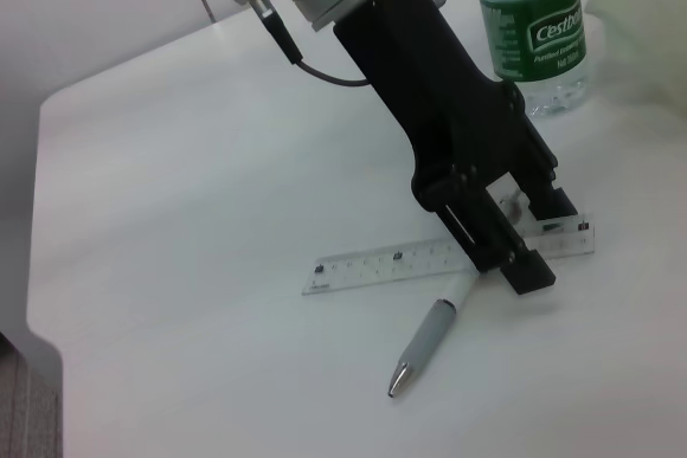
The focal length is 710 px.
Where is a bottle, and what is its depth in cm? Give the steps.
Position in the image: (531, 19)
Opposite edges: (486, 29), (583, 17)
Size in pixels = sqrt((583 - 486)^2 + (29 - 17)^2) = 98 px
Real size ≈ 5.8 cm
Distance = focal length * real size / size in pixels = 710 * 5.8 / 98 = 42.0 cm
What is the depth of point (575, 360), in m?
0.318
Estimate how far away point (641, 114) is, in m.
0.443
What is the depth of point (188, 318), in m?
0.418
